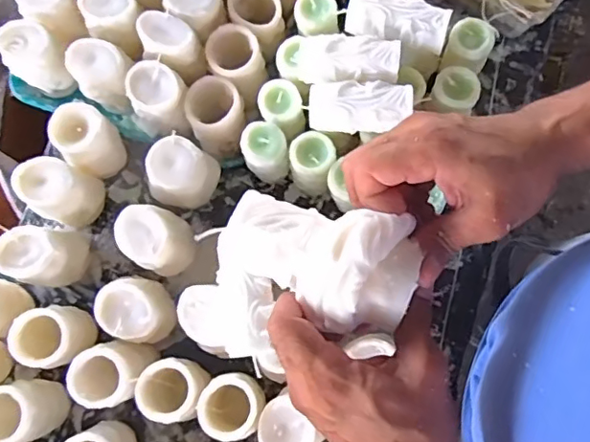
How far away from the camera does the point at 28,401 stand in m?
0.578

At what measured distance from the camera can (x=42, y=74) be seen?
67.8 cm

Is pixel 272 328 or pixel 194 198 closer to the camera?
pixel 272 328

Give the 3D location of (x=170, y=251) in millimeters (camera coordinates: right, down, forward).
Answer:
(-134, 32, 601)

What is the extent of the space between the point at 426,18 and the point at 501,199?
1.098ft

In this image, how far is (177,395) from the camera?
60.1 centimetres

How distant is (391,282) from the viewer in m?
0.316

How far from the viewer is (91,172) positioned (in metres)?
0.651

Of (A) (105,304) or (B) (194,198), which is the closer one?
(A) (105,304)

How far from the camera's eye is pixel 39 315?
580 millimetres

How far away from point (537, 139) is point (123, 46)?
1.742ft

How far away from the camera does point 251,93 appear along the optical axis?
675 millimetres

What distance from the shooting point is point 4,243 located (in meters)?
0.589

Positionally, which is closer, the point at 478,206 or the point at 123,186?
the point at 478,206

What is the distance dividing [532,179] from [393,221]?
0.277 feet

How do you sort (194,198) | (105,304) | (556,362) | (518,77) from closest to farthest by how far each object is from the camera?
(556,362) → (105,304) → (194,198) → (518,77)

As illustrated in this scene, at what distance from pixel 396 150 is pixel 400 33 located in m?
0.319

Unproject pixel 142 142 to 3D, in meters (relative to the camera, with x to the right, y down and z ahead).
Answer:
(-0.198, -0.103, 0.719)

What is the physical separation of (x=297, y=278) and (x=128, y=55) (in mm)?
477

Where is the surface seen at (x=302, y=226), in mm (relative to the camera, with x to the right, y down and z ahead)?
(5, 3, 338)

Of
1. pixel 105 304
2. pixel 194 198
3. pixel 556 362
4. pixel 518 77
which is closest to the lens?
pixel 556 362

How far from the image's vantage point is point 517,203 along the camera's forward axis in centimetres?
31.7
